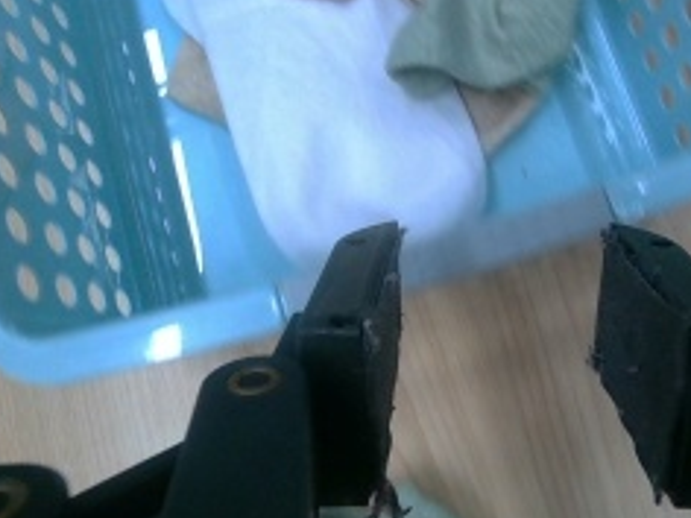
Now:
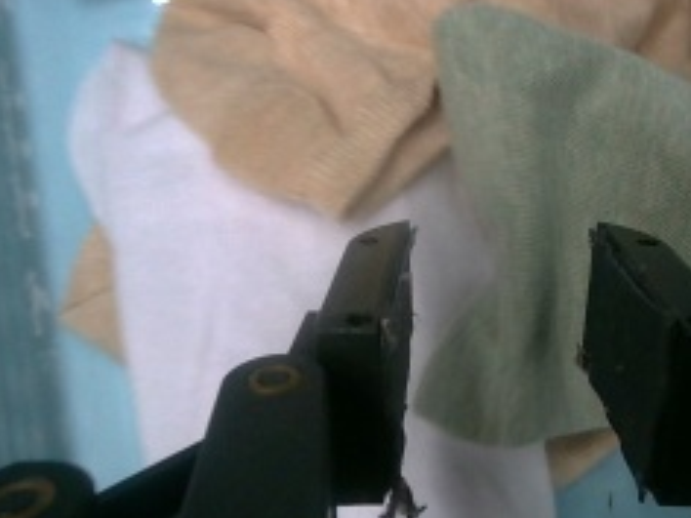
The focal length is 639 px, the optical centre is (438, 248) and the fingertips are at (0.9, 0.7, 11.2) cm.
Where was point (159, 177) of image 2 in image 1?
out of view
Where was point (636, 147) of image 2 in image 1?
out of view
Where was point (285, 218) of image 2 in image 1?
out of view
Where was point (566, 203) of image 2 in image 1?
out of view
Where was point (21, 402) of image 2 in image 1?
[144, 150]
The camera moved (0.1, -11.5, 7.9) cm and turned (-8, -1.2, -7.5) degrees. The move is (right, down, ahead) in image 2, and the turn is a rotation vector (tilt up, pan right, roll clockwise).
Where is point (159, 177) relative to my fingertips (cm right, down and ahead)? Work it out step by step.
In image 1: out of view, so can't triangulate
Estimated depth ≈ 13.3 cm
Right of the camera = (x − centre x) × depth ÷ focal length = (159 − 438) × 13.3 ÷ 639 = -5.8 cm
Down from the camera = (y − centre y) × depth ÷ focal length = (177 − 248) × 13.3 ÷ 639 = -1.5 cm
Offset = (right, down, depth) − fingertips = (-5.8, -1.5, 13.3) − (0.9, 0.7, 11.2) = (-6.7, -2.2, 2.1) cm
Between the fingers? no
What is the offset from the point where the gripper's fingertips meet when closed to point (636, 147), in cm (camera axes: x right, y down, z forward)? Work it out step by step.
In image 1: out of view, so can't triangulate
Estimated depth ≈ 12.4 cm
Right of the camera = (x − centre x) × depth ÷ focal length = (636 − 438) × 12.4 ÷ 639 = 3.8 cm
Down from the camera = (y − centre y) × depth ÷ focal length = (147 − 248) × 12.4 ÷ 639 = -2.0 cm
Offset = (right, down, depth) − fingertips = (3.8, -2.0, 12.4) − (0.9, 0.7, 11.2) = (2.9, -2.7, 1.2) cm
Between the fingers? no
